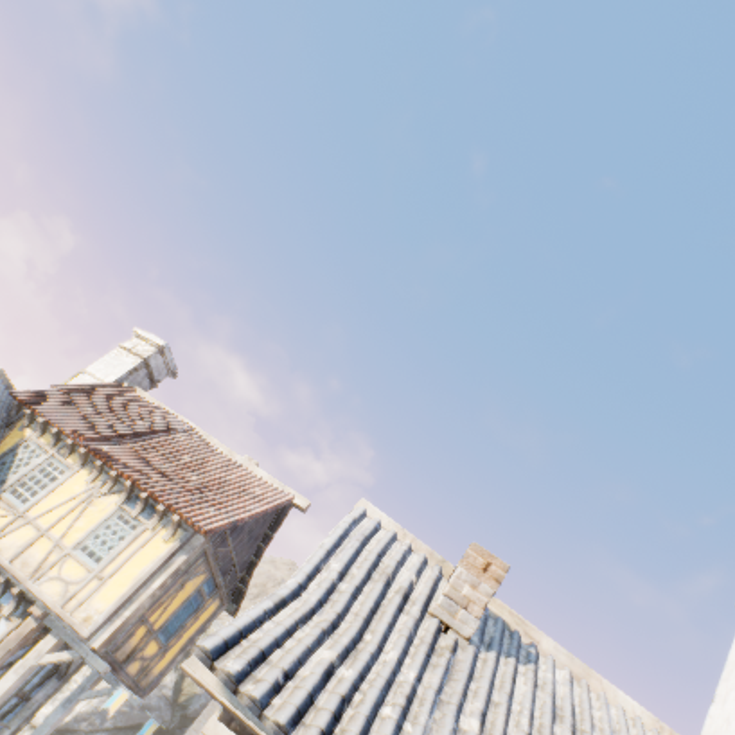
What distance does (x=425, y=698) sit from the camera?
15.8 ft

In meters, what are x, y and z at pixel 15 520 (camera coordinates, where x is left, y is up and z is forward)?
(7.90, -3.53, 12.84)

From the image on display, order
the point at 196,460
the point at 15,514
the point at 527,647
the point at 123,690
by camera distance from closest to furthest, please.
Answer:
1. the point at 527,647
2. the point at 123,690
3. the point at 15,514
4. the point at 196,460

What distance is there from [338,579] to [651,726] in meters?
4.35

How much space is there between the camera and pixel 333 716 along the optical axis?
13.1 feet

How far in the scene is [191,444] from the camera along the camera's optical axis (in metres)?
16.5

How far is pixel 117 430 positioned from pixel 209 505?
11.5ft

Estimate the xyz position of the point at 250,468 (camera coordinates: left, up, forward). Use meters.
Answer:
(3.37, -3.04, 16.53)

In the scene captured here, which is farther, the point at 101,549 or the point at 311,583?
the point at 101,549

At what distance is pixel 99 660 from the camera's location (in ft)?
36.9

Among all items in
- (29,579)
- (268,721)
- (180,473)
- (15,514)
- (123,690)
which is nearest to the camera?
(268,721)

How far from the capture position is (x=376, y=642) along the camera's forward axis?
5.15 metres

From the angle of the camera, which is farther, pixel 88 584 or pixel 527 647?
pixel 88 584

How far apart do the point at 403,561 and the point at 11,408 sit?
12594 millimetres

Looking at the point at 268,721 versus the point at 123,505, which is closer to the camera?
the point at 268,721

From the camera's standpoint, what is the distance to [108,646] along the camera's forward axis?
11.4 m

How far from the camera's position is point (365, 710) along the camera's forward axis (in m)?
4.21

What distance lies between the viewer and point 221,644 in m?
4.05

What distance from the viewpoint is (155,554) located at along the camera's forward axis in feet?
40.9

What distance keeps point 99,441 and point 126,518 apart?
2.48 metres

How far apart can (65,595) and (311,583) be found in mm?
8857

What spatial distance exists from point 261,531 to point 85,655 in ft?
17.5

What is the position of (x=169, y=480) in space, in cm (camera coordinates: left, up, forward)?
(488, -291, 1413)
